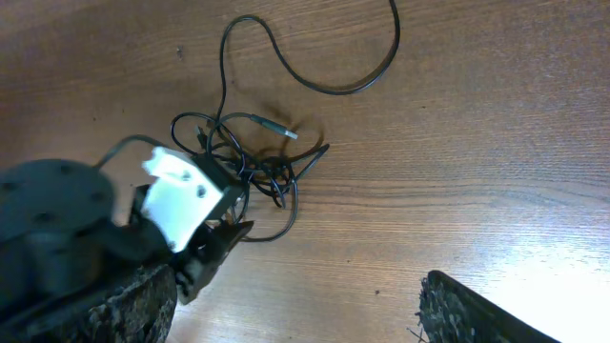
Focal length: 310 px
In the actual world, the spot at pixel <294, 233> is how far from the spot at pixel <519, 53>?
A: 0.278 meters B: 1.301 meters C: 0.602 meters
Answer: A
How much distance separates the camera from the spot at pixel <490, 238>?
A: 0.463 meters B: 0.294 meters
Answer: B
For this photo, is the spot at pixel <519, 53> or the spot at pixel <294, 233> closer to the camera?
A: the spot at pixel <519, 53> B: the spot at pixel <294, 233>
Answer: A
Depth reading at the spot at pixel <381, 95>?
A: 0.073 meters B: 0.148 meters C: 0.300 meters
Answer: C
